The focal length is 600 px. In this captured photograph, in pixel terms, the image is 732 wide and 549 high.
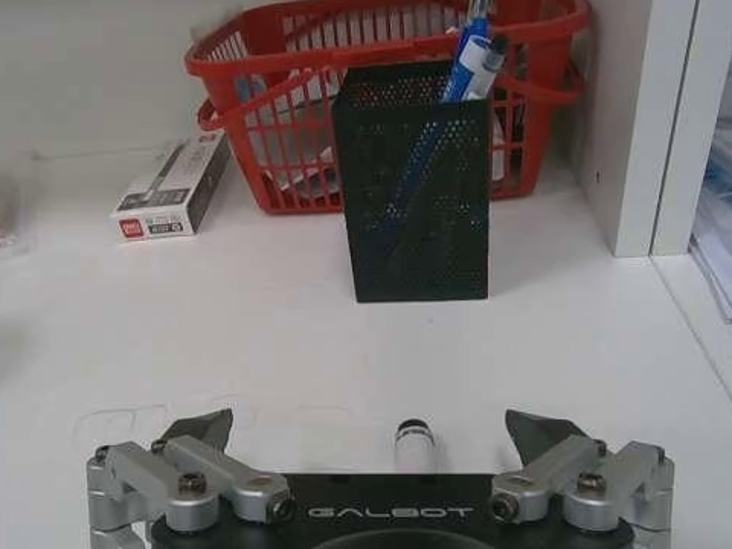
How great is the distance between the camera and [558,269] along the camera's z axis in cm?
34.0

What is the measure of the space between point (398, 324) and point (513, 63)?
16.4 centimetres

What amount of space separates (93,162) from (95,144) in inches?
1.04

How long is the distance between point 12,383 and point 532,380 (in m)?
0.27

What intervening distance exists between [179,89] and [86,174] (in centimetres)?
11.7

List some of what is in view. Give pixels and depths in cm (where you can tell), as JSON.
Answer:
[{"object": "black-and-white marker", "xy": [414, 444], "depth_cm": 23.1}, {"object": "red basket", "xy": [394, 55], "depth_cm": 33.1}, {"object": "black mesh pen holder", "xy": [412, 200]}, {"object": "blue pen", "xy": [475, 55], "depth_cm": 26.2}]

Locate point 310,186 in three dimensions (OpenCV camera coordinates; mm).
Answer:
(-38, -60, 409)

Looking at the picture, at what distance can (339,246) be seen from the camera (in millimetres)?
385

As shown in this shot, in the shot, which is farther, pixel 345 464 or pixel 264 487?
pixel 345 464

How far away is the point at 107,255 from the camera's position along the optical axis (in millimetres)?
410

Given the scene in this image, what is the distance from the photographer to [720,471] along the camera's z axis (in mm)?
224

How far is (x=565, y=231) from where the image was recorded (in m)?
0.37

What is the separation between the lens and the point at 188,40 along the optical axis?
0.52 m

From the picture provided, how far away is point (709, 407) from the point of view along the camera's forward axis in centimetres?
24.8

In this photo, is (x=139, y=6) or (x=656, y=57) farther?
(x=139, y=6)

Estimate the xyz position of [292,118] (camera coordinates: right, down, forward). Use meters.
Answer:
(-0.046, -0.097, 0.372)

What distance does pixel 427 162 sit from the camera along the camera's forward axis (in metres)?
0.28

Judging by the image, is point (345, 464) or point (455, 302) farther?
point (455, 302)
